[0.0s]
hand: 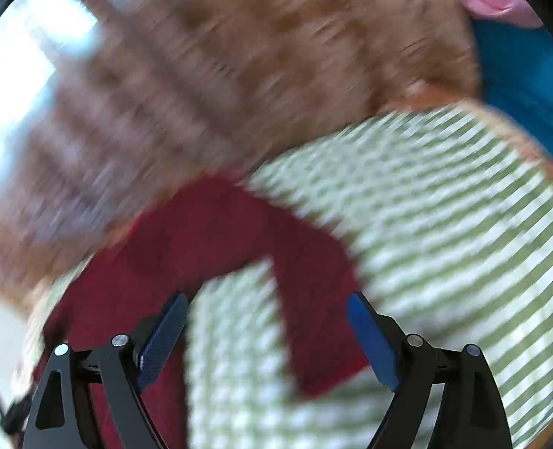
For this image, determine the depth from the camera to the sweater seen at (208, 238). 327 millimetres
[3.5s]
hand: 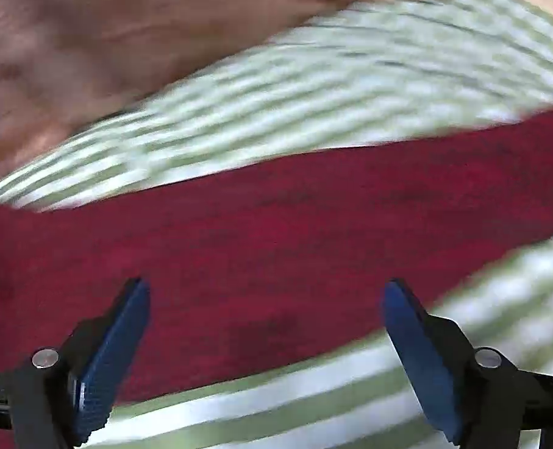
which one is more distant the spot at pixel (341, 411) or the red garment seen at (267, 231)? the red garment seen at (267, 231)
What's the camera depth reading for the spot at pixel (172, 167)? 279 millimetres
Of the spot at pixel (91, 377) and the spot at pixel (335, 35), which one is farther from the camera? the spot at pixel (335, 35)
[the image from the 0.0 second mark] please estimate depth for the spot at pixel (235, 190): 383 millimetres
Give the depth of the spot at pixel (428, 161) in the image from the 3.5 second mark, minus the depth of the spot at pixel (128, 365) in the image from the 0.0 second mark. 150 millimetres
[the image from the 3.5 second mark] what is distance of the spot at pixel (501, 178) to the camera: 188 millimetres
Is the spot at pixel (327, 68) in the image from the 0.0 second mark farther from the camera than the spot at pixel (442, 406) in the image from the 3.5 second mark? yes
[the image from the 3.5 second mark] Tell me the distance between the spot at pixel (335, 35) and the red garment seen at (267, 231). 233 millimetres
